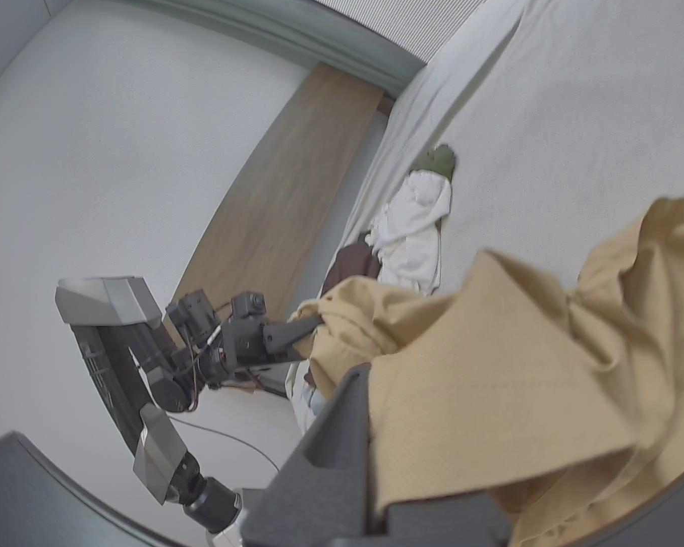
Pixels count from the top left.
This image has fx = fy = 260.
The range from the camera to pixel 376,67 is 101.0 cm.
The estimated depth of pixel 269,241 from the camera is 96.7 cm.
Measured from the camera, the closer of pixel 255,311 and pixel 415,38 is pixel 255,311.
From the lens, pixel 196,165 is about 96.3 cm away.
